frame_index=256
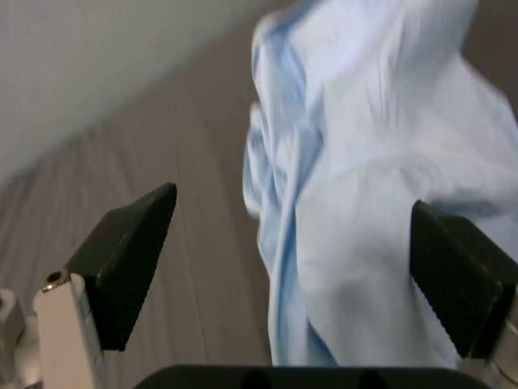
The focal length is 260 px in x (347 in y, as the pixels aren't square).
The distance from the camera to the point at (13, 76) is 515 mm.
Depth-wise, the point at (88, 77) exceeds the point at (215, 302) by 224 mm.
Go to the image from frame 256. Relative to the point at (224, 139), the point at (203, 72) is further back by 110 mm.
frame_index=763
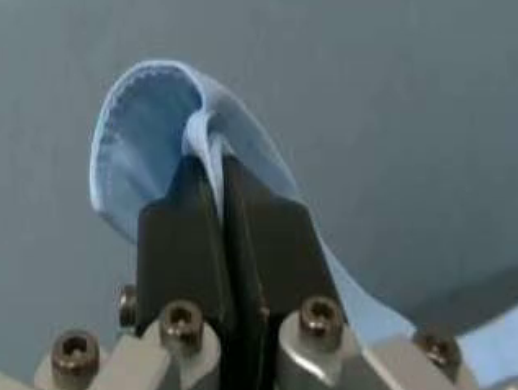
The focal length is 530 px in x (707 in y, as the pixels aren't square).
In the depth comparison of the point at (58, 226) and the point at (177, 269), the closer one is the point at (177, 269).
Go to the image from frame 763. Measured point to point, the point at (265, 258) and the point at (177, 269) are 17 mm apart.
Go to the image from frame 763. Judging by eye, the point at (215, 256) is 104 mm from the camera.
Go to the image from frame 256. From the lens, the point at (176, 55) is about 584 mm away.
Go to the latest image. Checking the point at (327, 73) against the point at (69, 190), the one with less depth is the point at (69, 190).
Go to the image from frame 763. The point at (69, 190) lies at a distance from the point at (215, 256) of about 369 mm.
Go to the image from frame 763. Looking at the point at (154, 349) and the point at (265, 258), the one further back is the point at (265, 258).
